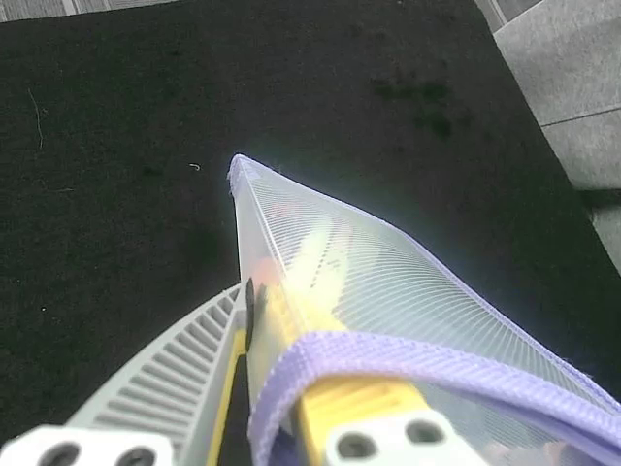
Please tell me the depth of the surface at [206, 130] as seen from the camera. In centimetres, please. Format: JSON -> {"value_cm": 34.7}
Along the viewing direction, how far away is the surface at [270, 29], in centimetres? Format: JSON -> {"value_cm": 39.3}
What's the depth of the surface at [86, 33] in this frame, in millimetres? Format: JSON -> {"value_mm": 346}
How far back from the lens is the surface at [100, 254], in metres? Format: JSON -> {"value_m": 0.299}
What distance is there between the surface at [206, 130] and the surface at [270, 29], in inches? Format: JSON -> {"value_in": 4.7}
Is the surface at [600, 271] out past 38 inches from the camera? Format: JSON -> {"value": false}
